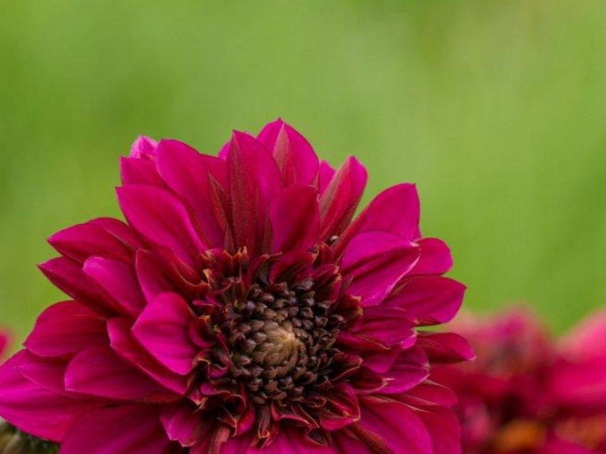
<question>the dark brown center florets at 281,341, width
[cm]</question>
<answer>about 2.8 centimeters</answer>
